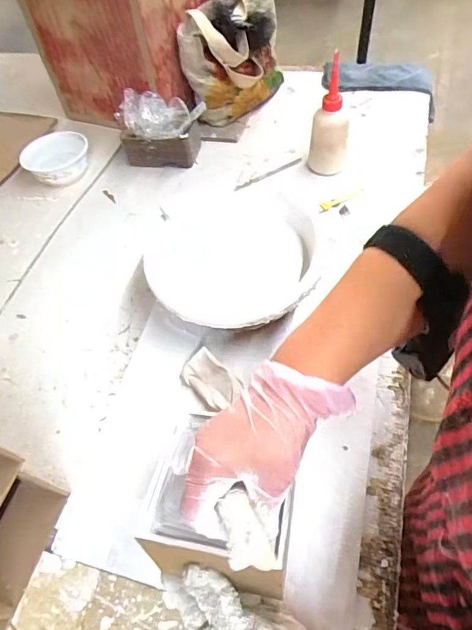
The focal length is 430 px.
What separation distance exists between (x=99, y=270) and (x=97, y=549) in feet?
1.227

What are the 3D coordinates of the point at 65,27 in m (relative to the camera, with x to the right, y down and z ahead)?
(-0.281, -0.475, 0.704)

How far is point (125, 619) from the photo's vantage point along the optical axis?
15.67 inches

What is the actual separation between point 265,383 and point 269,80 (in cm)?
71.3

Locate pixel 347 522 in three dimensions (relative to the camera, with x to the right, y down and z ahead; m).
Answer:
(0.110, 0.205, 0.421)

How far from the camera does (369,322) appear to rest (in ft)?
0.919

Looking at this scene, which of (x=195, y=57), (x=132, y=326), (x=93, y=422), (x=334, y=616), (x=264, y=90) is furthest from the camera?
(x=264, y=90)

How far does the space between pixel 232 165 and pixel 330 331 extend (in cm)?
52.7

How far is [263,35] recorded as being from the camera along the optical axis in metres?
0.744

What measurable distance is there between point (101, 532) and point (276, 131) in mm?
712

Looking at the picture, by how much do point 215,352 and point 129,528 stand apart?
0.212 m

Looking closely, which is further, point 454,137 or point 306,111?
point 454,137

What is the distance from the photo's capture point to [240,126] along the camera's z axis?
2.644 feet

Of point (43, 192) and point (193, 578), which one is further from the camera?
point (43, 192)

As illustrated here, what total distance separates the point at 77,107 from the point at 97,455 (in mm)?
667

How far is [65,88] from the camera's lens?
0.804 metres

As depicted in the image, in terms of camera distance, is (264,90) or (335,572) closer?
(335,572)

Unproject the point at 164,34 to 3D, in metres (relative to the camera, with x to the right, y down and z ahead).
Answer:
(-0.115, -0.451, 0.686)

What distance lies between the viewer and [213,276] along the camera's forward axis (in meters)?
0.510

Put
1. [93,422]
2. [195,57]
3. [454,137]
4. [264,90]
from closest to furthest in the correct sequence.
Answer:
1. [93,422]
2. [195,57]
3. [264,90]
4. [454,137]

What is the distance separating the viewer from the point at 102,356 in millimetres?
558

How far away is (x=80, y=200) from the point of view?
72.4cm

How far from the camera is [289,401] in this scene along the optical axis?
27.3 centimetres
